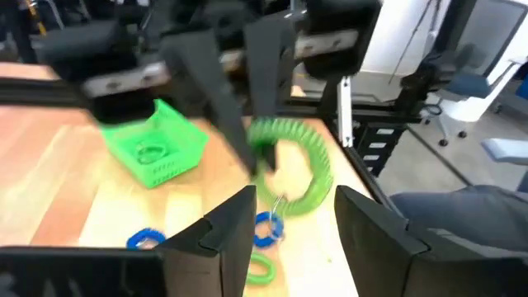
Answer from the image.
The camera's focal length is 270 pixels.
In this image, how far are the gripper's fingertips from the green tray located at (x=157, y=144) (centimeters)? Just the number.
40.0

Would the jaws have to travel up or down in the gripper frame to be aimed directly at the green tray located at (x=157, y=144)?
down

